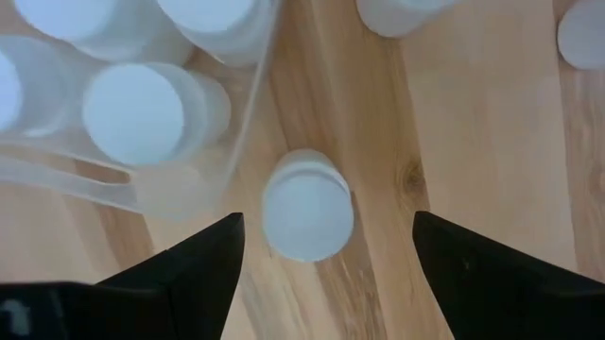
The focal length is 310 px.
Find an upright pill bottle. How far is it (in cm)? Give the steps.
Location: (306, 205)
Opposite edges: (261, 205), (353, 205)
Apparent span = 353 - 261 = 92 px
Actual span ≈ 3.5 cm
Distance = focal length · actual span / apparent span = 310 · 3.5 / 92 = 11.8 cm
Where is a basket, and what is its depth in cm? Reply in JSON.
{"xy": [248, 104], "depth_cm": 17.8}
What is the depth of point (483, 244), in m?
0.077
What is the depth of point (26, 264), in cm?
19.5
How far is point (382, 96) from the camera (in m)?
0.178
